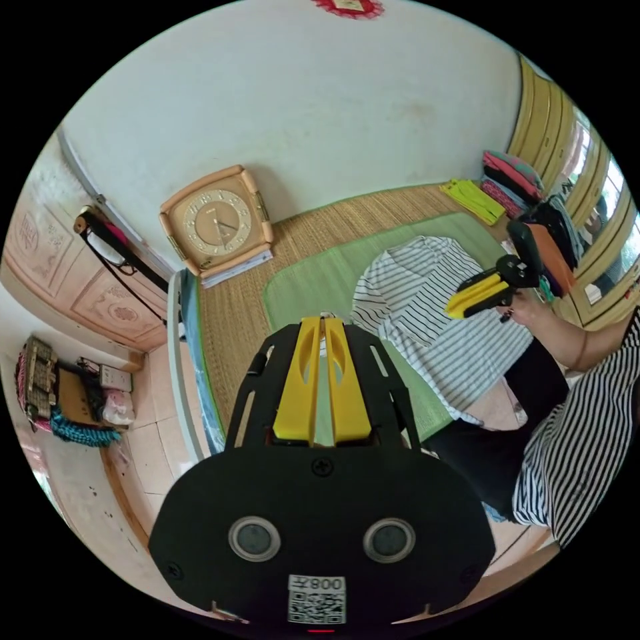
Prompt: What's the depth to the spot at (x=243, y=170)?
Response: Roughly 0.391 m.

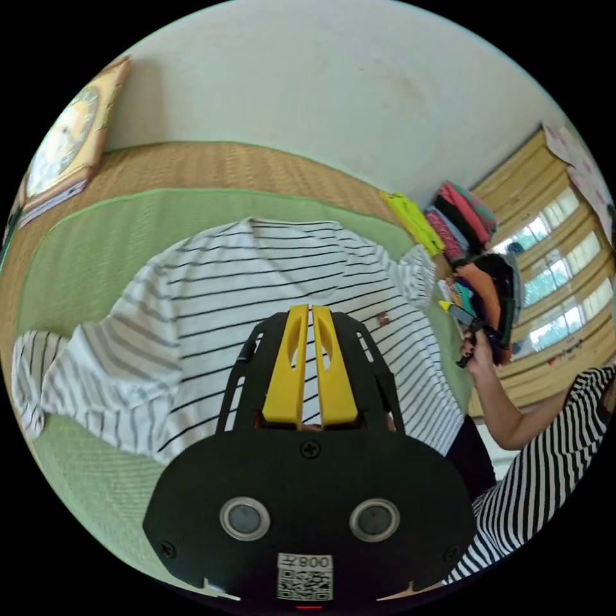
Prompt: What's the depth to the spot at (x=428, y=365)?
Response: Roughly 0.302 m.

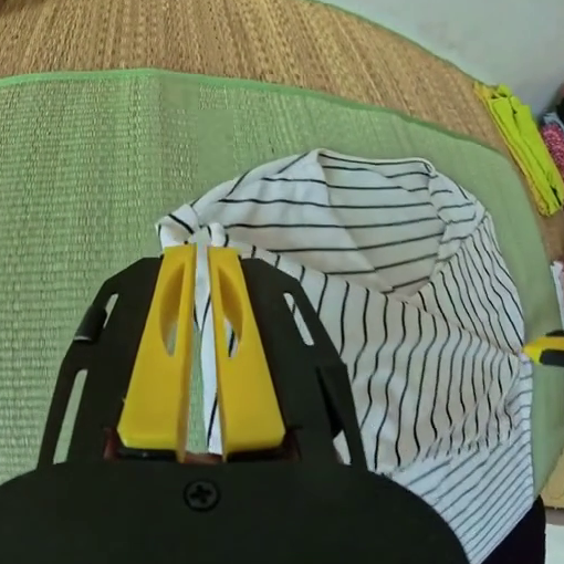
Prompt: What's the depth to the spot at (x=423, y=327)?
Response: Roughly 0.280 m.

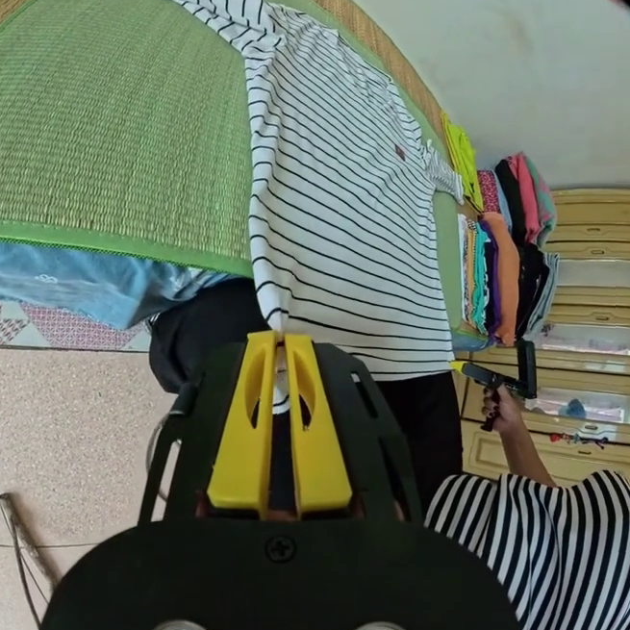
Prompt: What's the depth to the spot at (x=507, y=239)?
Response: Roughly 0.682 m.

